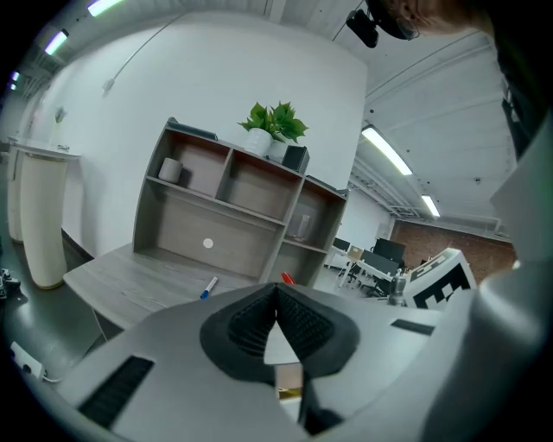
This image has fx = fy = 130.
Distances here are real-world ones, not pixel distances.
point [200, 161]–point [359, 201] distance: 14.8 feet
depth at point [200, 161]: 1.8 feet
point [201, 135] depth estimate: 1.3 feet
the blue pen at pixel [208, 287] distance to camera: 1.4 feet
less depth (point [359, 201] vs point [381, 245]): point [381, 245]
